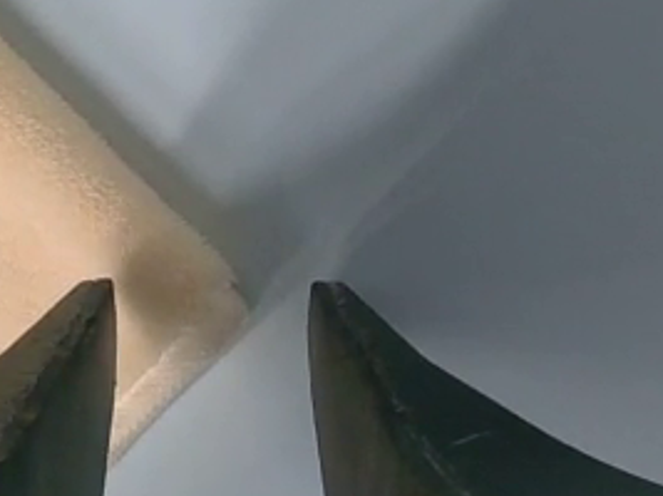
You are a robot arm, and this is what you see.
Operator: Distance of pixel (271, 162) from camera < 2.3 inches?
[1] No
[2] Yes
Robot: [1] No
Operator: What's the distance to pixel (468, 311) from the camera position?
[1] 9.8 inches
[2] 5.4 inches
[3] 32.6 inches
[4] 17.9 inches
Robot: [2] 5.4 inches
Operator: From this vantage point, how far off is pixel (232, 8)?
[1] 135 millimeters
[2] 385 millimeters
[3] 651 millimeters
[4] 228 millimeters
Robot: [1] 135 millimeters
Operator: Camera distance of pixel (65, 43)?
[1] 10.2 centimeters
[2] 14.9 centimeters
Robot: [2] 14.9 centimeters
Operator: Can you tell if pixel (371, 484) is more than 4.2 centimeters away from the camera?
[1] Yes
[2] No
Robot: [1] Yes
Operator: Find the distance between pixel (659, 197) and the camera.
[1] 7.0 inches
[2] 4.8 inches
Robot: [2] 4.8 inches
